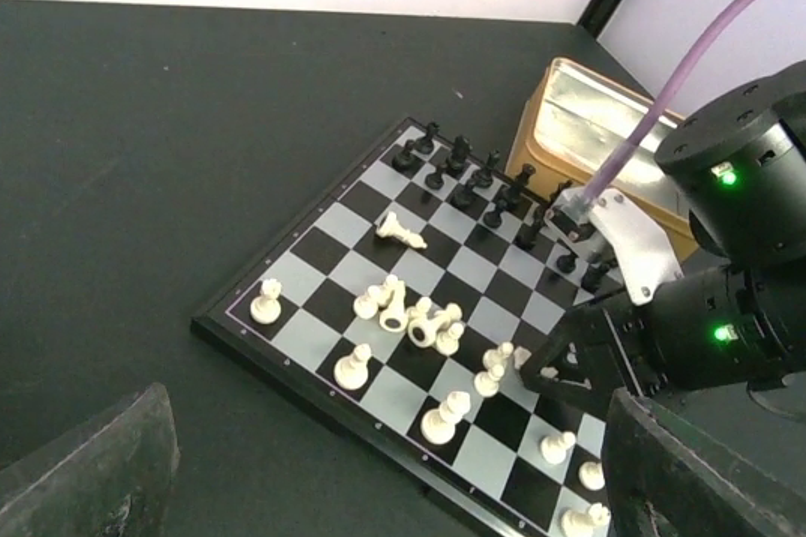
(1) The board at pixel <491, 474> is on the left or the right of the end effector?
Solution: right
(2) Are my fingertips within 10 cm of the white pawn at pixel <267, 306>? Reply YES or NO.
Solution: NO.
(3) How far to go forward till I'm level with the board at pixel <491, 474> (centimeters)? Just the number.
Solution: 16.8
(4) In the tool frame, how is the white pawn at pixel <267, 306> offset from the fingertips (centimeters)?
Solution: 7.6 left / 12.5 down / 22.3 forward
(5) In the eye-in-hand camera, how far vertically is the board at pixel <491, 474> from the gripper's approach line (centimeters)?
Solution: 20.2 down
